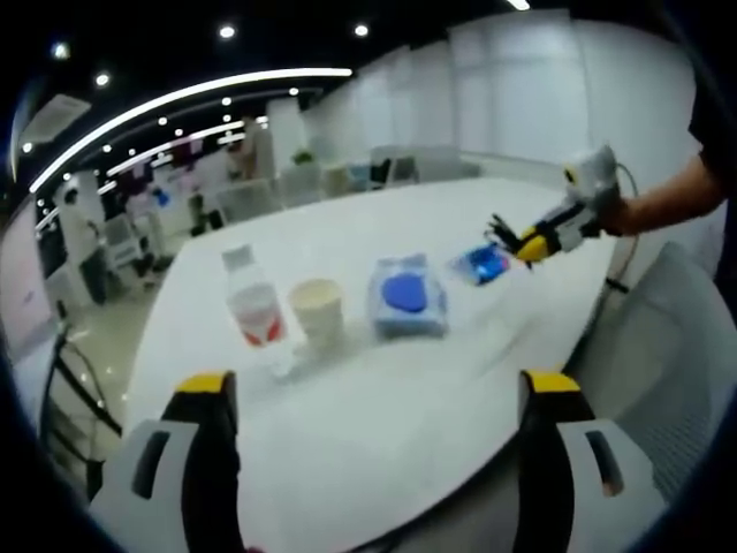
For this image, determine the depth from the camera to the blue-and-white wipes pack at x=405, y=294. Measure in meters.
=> 0.416 m
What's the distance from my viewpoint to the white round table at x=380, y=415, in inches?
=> 9.2 in
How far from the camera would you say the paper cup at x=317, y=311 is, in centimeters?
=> 28.7 cm
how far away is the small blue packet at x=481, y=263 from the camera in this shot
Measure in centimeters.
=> 48.1 cm
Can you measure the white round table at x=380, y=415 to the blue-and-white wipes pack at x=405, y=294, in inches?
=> 8.7 in
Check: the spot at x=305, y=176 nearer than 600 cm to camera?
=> yes
